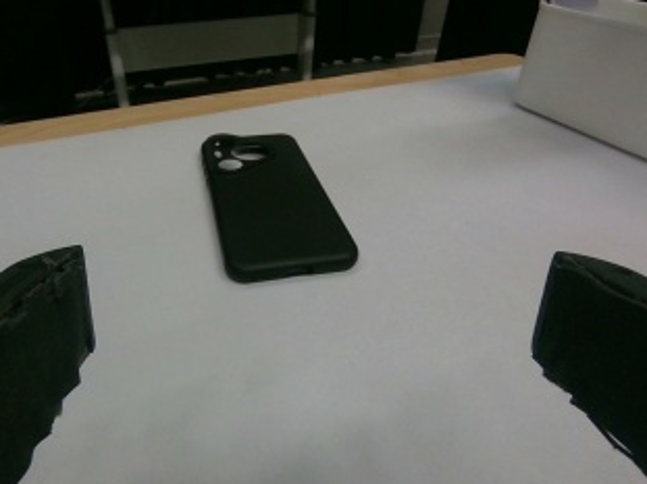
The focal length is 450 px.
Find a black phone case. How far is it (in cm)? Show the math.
Location: (277, 208)
Edge pixels: (215, 216), (325, 192)
Size in the image = √((325 - 215)² + (216 - 192)²) = 113 px
Physical size ≈ 7.6 cm
Distance from the camera = focal length · physical size / size in the image = 450 · 7.6 / 113 = 30.3 cm
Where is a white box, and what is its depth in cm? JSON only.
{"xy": [620, 84], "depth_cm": 36.9}
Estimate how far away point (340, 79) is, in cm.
56.4
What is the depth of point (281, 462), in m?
0.17
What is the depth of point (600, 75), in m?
0.38
